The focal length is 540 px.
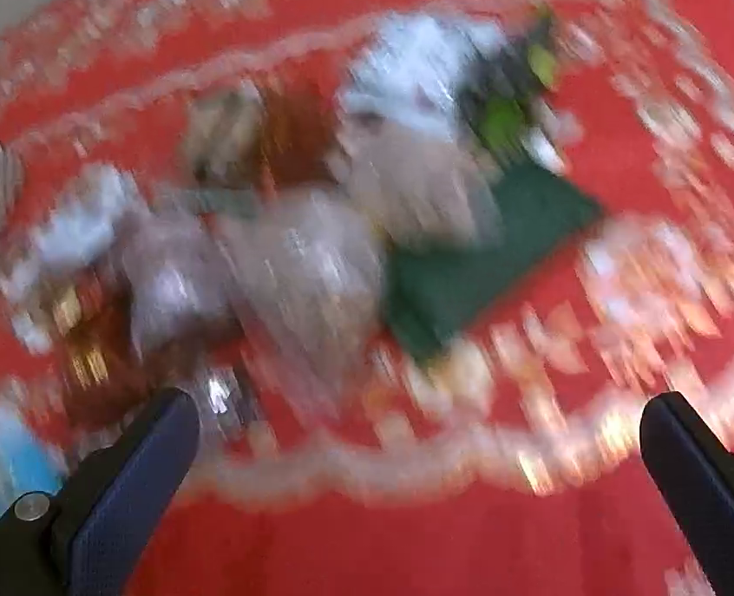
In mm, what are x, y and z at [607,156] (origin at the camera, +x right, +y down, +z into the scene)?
(104, -61, 210)

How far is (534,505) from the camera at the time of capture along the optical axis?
0.520 ft

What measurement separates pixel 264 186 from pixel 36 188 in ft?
0.73

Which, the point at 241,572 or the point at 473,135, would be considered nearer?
the point at 241,572

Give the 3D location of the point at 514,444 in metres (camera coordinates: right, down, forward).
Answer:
(0.048, 0.050, 0.170)

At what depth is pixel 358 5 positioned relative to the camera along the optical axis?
12.54 inches

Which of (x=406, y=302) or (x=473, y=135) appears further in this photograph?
(x=473, y=135)

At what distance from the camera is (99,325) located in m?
0.21

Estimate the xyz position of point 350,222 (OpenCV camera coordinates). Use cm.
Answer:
(-0.6, -2.6, 18.6)

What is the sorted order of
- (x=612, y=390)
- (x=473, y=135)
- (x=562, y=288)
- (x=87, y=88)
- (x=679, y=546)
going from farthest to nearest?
(x=87, y=88) → (x=473, y=135) → (x=562, y=288) → (x=612, y=390) → (x=679, y=546)

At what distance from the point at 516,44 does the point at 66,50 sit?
470mm

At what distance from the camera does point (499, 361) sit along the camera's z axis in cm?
18.5

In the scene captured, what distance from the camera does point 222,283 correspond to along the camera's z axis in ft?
0.68

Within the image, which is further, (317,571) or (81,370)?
(81,370)

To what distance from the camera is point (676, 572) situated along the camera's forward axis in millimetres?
133

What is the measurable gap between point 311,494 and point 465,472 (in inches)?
2.17

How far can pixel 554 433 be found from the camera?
167mm

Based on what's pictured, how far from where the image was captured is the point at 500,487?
0.540 ft

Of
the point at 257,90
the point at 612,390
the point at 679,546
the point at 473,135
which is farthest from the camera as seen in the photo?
the point at 257,90

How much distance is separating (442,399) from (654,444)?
9.1cm

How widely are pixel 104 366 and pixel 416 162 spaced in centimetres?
14.9

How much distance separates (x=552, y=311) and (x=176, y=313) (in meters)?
0.14

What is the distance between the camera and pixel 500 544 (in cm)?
15.6
